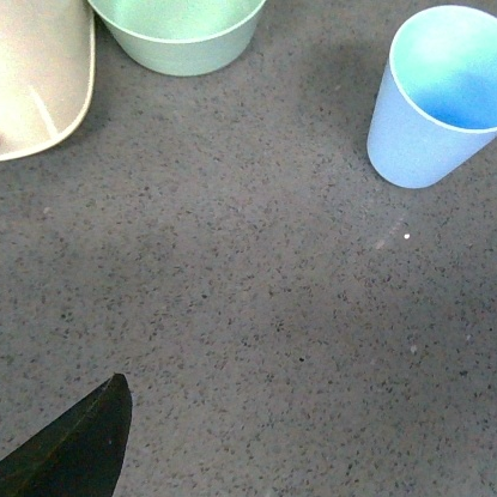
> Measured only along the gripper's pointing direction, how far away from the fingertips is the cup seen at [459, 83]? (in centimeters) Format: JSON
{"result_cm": 23.6}
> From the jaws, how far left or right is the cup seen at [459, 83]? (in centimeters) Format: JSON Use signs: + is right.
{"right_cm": 10.4}
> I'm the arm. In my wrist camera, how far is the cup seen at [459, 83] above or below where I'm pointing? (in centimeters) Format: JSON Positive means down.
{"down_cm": -3.6}
